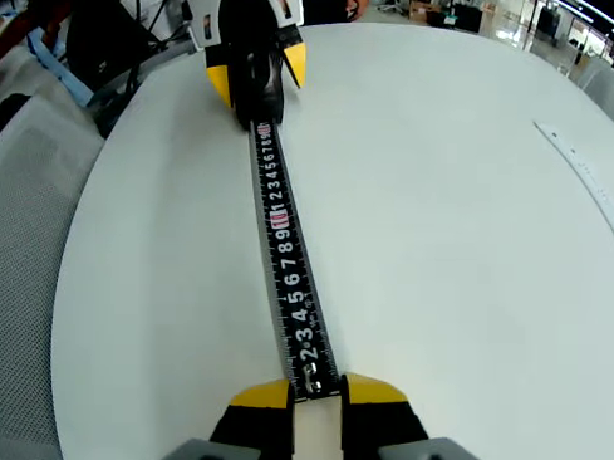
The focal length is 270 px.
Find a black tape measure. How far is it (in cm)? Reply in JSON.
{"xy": [304, 343], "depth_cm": 11.8}
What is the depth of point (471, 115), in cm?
23.6
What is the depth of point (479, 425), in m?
0.11
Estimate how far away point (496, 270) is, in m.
0.15
